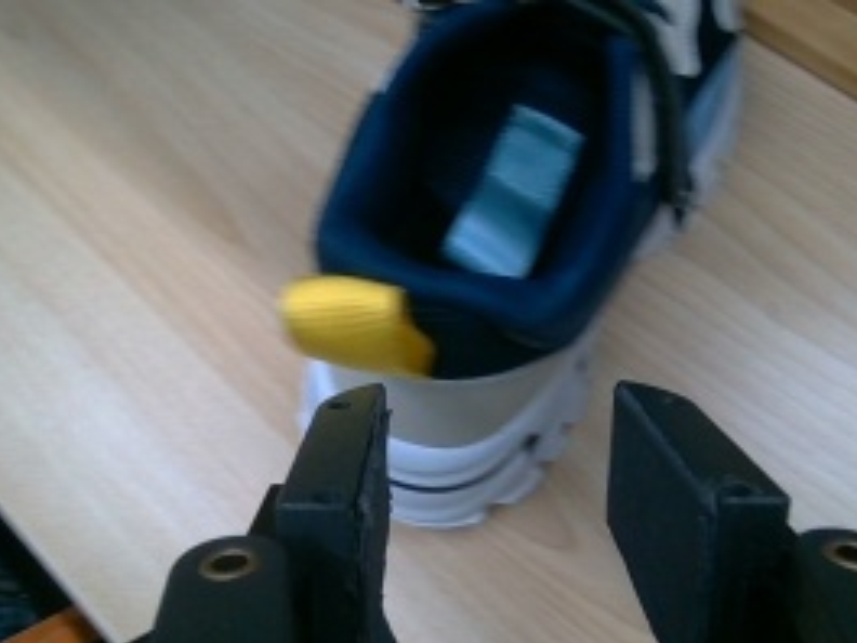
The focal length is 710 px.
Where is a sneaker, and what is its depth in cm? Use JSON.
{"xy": [537, 151], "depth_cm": 18.9}
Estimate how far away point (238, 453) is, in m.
0.23
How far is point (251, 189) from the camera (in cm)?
26.0
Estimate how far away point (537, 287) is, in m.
0.15
